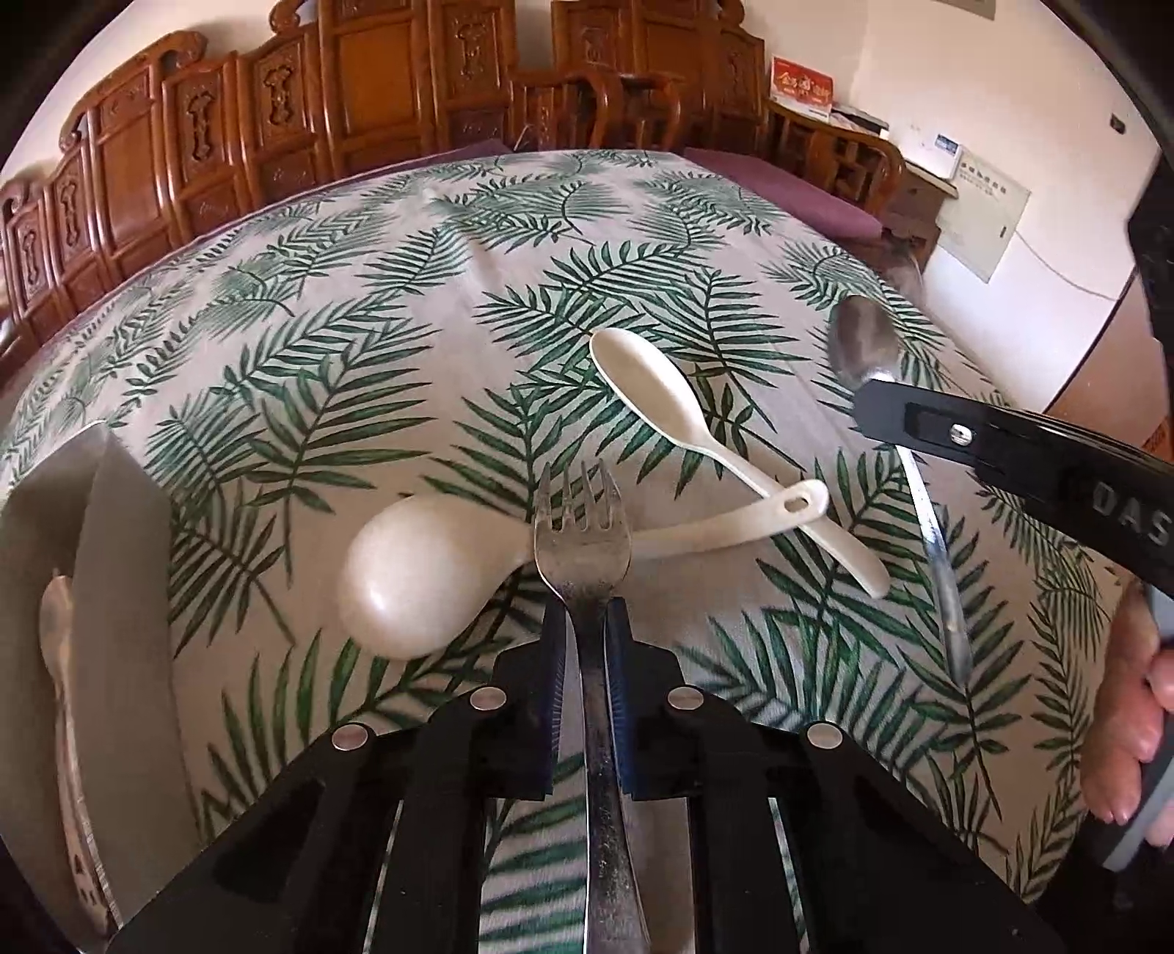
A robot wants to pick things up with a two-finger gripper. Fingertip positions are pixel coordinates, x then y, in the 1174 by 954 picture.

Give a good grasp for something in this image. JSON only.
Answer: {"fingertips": [[610, 455], [712, 382]]}

